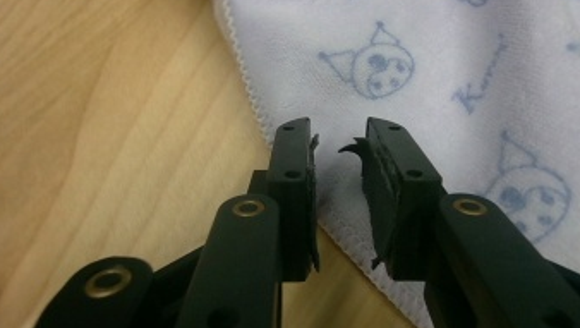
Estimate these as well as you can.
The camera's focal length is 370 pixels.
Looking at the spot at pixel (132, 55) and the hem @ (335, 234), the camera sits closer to the hem @ (335, 234).
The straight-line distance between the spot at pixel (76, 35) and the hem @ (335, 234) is 0.118 m.
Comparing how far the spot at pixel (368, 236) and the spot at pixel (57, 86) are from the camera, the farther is the spot at pixel (57, 86).
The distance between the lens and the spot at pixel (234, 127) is 0.121 m.
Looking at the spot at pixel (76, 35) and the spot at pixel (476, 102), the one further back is the spot at pixel (76, 35).
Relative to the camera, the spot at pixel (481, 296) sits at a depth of 0.055 m.
